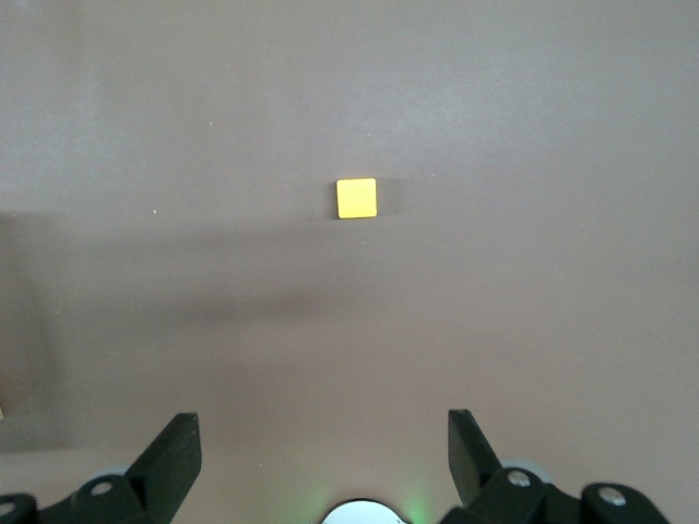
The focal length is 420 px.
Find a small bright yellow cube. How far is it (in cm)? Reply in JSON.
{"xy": [355, 191], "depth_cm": 56.4}
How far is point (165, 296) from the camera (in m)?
0.638
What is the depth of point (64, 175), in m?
0.597
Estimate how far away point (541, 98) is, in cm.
56.0
